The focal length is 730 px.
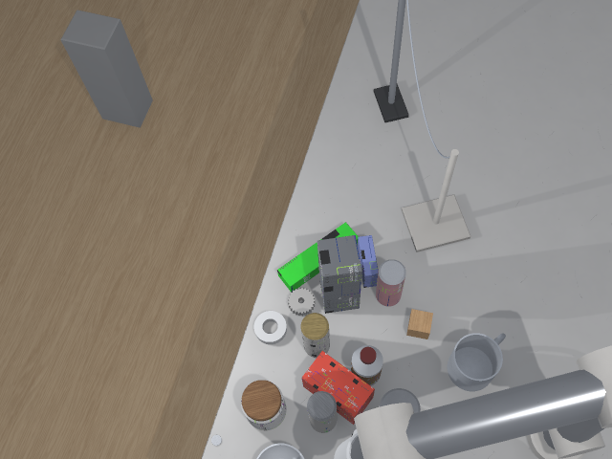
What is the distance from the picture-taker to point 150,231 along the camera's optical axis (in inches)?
101.46

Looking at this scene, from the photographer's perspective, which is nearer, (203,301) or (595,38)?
(595,38)

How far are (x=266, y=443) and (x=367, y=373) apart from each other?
0.244 m

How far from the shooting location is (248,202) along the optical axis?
261.0 centimetres

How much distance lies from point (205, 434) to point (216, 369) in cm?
20.7

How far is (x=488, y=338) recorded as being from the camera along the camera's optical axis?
1377mm

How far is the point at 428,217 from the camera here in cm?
157.0

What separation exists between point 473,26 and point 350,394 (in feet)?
3.235

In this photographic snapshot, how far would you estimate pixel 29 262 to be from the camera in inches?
100.28

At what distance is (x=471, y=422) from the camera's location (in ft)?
3.088

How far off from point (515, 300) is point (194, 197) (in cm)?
143.0

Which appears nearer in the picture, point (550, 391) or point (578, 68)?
point (550, 391)

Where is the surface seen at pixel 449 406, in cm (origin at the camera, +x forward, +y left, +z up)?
(96.7, -19.2, -23.6)

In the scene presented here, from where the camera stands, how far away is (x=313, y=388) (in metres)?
1.383

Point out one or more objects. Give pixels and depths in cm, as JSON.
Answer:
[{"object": "can", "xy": [322, 411], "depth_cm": 128.7}, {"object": "box", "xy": [367, 261], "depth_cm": 147.5}]

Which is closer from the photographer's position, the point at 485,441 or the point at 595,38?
the point at 485,441

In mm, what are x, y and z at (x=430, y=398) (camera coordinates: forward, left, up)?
(1422, -244, -330)

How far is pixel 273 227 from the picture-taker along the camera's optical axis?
256.4cm
